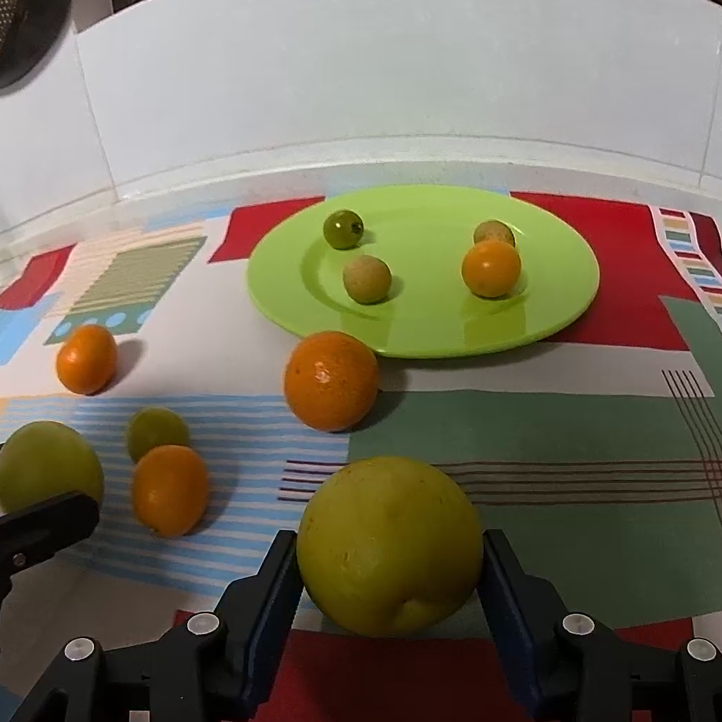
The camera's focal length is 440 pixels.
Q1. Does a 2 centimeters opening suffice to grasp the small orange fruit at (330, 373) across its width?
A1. No

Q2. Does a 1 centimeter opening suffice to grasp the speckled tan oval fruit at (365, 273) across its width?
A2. No

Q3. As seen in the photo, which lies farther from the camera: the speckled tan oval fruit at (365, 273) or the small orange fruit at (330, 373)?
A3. speckled tan oval fruit

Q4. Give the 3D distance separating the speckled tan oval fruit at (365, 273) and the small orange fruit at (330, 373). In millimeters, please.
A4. 87

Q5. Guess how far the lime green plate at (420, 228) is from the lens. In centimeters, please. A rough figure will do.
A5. 30

